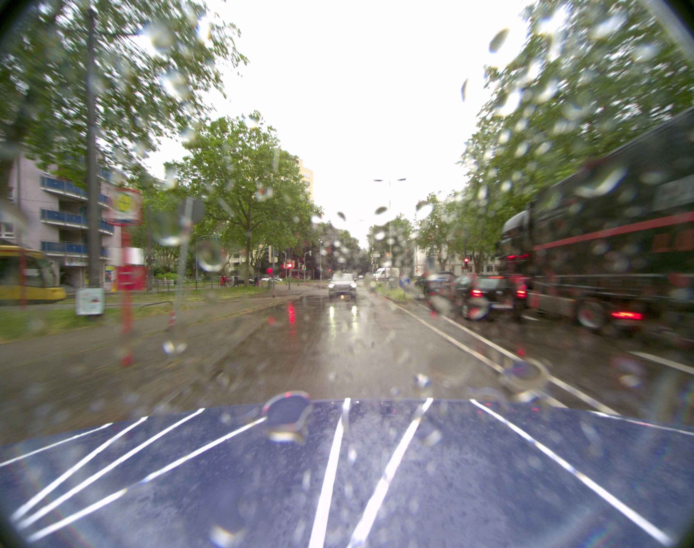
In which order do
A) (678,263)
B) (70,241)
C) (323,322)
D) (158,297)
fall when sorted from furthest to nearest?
(70,241), (158,297), (323,322), (678,263)

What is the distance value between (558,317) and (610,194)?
3.29 m

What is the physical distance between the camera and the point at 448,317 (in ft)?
27.5

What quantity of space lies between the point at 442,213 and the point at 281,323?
163ft

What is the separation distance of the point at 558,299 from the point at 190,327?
11.2 metres

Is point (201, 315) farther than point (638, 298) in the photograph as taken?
Yes

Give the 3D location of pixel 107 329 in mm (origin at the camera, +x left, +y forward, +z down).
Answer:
(7759, 7839, 1694)

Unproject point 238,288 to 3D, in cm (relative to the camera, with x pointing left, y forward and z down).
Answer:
(1045, 2324, 113)

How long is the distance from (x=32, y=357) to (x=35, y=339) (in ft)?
6.30

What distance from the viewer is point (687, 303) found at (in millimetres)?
3744

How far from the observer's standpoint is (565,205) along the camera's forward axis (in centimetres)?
663

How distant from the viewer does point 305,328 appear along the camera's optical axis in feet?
25.4

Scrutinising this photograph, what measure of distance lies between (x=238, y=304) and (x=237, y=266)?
62796 millimetres

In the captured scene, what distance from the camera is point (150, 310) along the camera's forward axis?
11.1 m

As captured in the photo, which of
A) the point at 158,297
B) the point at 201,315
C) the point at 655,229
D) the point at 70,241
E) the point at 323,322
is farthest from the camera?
the point at 70,241

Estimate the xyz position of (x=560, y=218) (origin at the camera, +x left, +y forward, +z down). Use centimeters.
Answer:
(-588, 675, -160)

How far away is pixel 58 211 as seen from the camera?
2151cm

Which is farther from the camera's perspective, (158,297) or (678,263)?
(158,297)

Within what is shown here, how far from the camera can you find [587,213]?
5.85 meters

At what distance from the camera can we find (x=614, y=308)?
5.20 meters

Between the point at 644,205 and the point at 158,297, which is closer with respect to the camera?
the point at 644,205

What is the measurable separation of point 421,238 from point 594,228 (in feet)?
162

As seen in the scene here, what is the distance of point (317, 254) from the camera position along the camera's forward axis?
65.7 meters
